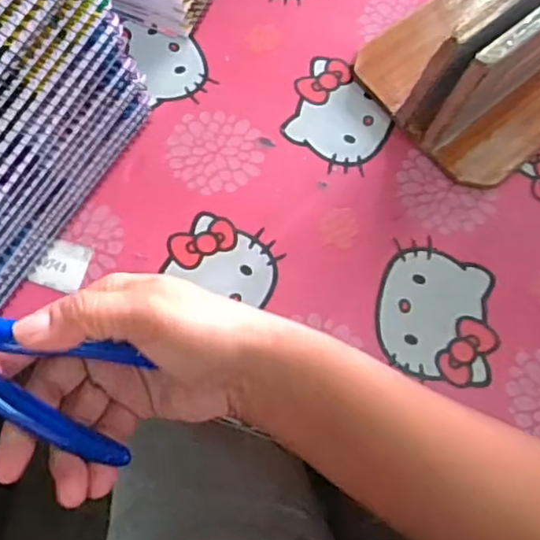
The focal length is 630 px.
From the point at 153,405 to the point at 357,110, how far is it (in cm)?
24.9

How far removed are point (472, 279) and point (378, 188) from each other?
0.083 m

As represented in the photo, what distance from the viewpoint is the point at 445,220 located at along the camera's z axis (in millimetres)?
426

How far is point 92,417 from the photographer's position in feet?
1.010

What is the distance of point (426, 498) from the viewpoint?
308 millimetres

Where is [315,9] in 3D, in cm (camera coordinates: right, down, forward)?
(3.5, -20.4, 46.0)

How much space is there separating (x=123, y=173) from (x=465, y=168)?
23.4 cm

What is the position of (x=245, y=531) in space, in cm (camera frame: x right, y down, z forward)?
(-2.0, 18.9, 51.9)

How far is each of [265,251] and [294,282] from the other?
2.7 cm

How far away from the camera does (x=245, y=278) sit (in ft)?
1.351

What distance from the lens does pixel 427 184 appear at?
0.431 meters

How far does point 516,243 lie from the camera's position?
1.384 feet

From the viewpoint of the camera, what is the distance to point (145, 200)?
42.1 centimetres

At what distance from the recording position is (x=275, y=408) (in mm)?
307

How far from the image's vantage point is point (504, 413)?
0.402 meters

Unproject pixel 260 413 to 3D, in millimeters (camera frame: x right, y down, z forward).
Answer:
(-6, 63, 308)

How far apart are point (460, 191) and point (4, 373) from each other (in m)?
0.304
